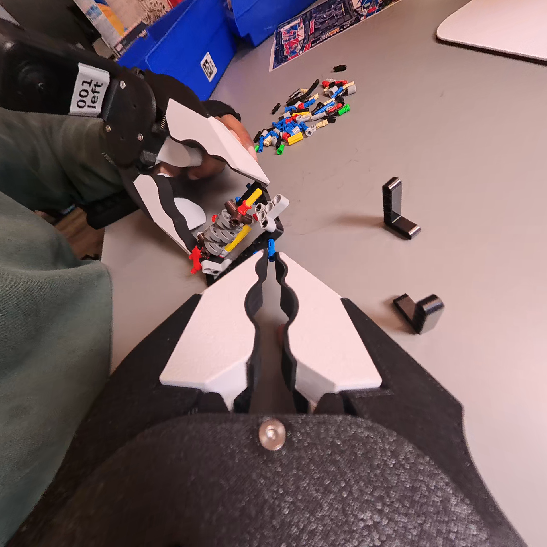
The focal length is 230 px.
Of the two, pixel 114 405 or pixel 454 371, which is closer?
pixel 114 405

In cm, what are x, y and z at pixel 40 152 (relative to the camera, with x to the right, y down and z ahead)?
(-31.5, -16.3, 30.9)

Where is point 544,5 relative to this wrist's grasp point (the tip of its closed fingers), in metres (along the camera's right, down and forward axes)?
(0.227, -0.210, 0.040)

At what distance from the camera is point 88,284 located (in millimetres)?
258

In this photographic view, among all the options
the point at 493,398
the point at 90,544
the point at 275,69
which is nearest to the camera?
the point at 90,544

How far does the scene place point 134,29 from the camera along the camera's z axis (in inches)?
29.33

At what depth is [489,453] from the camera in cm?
9.8

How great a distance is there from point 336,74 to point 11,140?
0.417 m

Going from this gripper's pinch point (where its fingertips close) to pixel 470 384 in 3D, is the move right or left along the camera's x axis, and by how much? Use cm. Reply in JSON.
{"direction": "right", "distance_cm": 9.5}

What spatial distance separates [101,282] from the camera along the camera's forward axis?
0.277 m

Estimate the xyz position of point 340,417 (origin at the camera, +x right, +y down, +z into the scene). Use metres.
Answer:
(0.015, 0.033, 0.052)

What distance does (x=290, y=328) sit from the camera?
0.264 ft

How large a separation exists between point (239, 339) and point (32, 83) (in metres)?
0.215

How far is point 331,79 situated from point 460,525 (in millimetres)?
369

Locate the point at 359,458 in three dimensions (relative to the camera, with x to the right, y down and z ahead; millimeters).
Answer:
(17, 37, 46)

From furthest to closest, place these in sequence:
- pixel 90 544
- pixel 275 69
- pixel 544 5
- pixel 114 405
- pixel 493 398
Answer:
pixel 275 69
pixel 544 5
pixel 493 398
pixel 114 405
pixel 90 544

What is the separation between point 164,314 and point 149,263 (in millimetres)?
83

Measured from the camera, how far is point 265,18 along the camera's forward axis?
1.415 feet

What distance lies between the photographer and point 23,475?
0.152m

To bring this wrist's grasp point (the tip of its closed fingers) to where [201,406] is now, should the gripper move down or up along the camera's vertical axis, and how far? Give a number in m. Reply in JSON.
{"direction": "down", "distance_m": 0.048}

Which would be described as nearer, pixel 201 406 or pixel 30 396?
pixel 201 406

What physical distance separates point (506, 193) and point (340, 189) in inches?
4.20

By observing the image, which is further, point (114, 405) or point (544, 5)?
point (544, 5)

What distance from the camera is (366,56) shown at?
0.913 feet

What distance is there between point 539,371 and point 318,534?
0.422 ft

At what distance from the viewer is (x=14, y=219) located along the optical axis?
238mm

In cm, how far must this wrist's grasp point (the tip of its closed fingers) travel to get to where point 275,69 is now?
38.8
